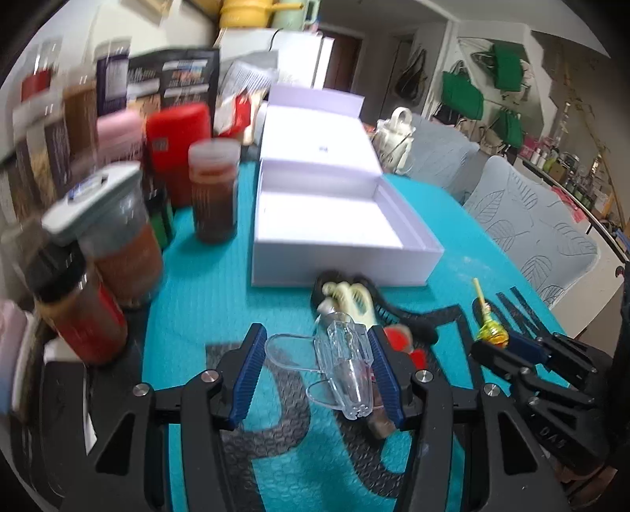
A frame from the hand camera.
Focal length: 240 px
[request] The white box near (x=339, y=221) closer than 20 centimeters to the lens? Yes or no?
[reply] No
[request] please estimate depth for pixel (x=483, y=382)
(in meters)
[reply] Looks like 0.199 meters.
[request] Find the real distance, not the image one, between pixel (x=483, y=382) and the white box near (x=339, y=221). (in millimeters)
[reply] ~304 millimeters
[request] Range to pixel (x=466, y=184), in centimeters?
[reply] 187.6 centimeters or so.
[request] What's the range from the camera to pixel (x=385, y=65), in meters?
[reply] About 2.306 meters.
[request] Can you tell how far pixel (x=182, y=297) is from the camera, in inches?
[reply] Its depth is about 8.7 inches.
